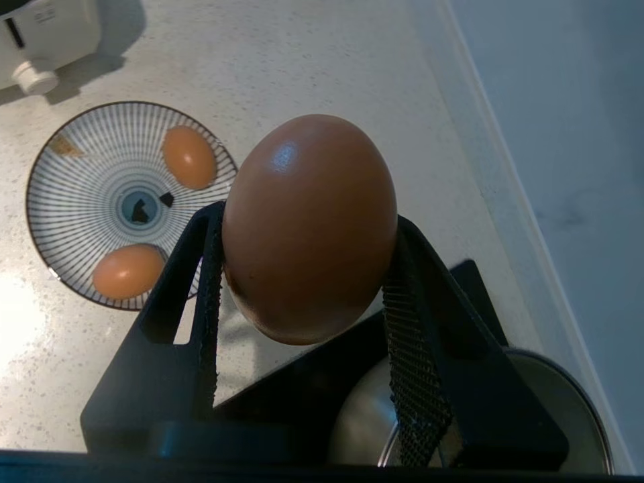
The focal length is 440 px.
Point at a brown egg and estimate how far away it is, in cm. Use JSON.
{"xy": [188, 156], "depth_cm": 35.8}
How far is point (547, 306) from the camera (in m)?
0.489
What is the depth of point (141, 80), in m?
0.390
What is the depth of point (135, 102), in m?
0.373
